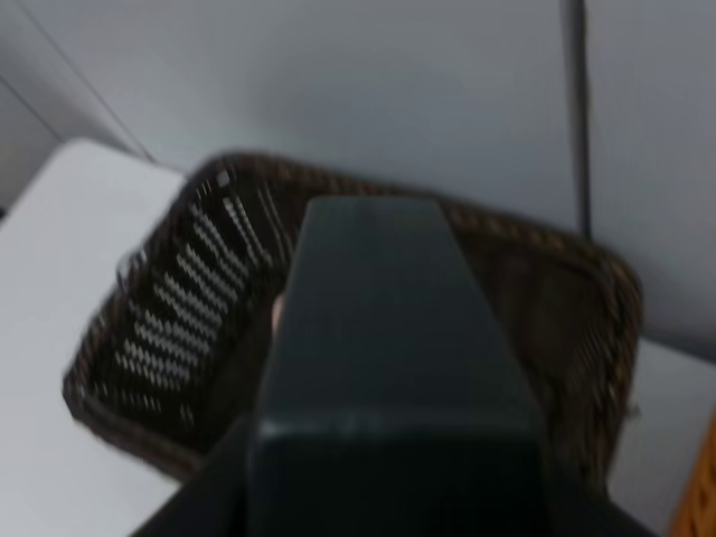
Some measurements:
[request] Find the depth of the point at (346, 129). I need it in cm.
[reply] 46.6cm
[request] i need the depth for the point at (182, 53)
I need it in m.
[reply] 0.474m
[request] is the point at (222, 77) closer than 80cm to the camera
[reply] yes
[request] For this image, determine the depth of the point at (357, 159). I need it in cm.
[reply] 49.7cm
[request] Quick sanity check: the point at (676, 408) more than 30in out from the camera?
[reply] no
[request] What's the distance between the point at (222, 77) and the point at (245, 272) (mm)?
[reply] 194mm
